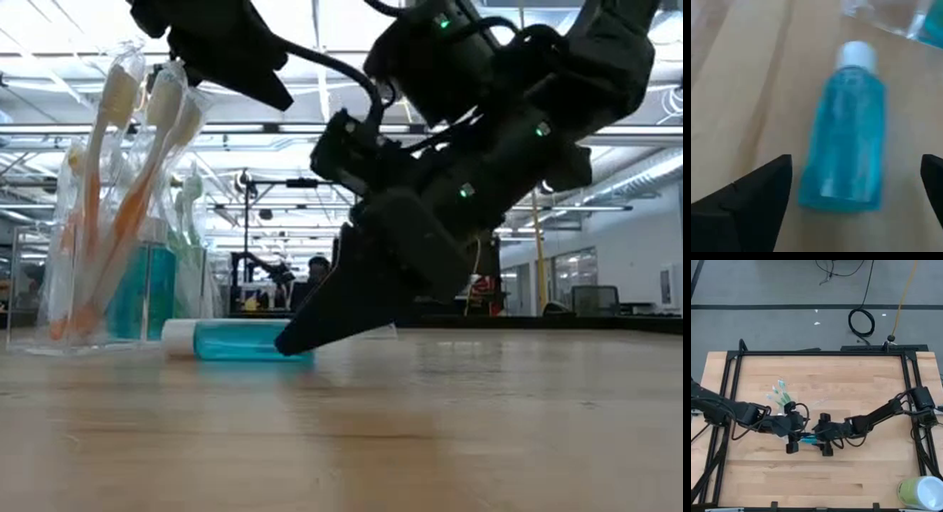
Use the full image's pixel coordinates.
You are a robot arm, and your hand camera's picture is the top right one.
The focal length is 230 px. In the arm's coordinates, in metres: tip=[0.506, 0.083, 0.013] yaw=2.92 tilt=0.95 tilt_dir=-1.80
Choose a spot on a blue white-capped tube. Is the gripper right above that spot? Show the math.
Blue white-capped tube: at (843, 143)
Where the gripper would land: (856, 163)
Offset right in the image ≈ -0.007 m
Offset up in the image ≈ 0.002 m
Image right, in the arm's axes = (cos(yaw), sin(yaw)) = (cos(2.92), sin(2.92)) = (-0.976, 0.220)
Image up, in the arm's axes = (-sin(yaw), cos(yaw)) = (-0.220, -0.976)
Move = offset right · image right + offset up · image up = -0.007 · (-0.976, 0.220) + 0.002 · (-0.220, -0.976) = (0.006, -0.003) m
New position = tip + move = (0.506, 0.083) + (0.006, -0.003) = (0.512, 0.080) m
Length of the move = √(0.006² + (-0.003)²) = 0.007 m
Lined up (within 0.02 m)? 0.007 < 0.02, so yes
